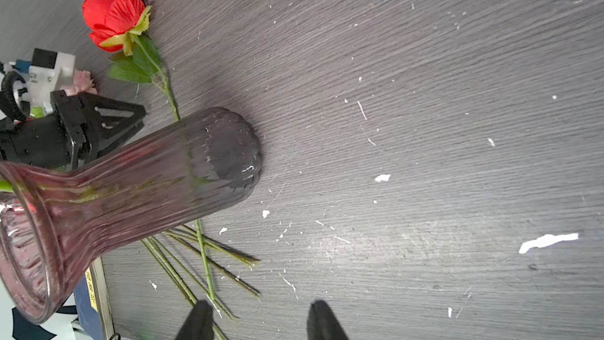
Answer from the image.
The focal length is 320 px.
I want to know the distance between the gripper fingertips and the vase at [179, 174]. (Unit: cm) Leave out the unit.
18.0
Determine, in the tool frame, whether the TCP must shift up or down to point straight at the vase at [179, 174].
down
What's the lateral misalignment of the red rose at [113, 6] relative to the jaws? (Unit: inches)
left 6.6
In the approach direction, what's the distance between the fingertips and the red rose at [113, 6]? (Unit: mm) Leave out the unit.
334
